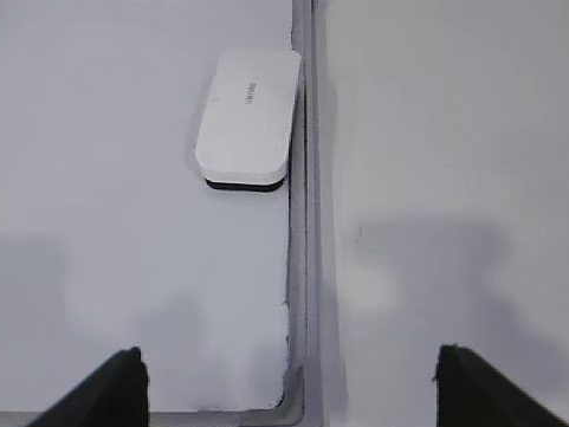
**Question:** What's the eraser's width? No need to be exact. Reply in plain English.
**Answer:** The physical width of the eraser comes out to 6 centimeters.

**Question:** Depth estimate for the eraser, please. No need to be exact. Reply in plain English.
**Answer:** Relative to the camera, the eraser sits at a depth of 40 centimeters.

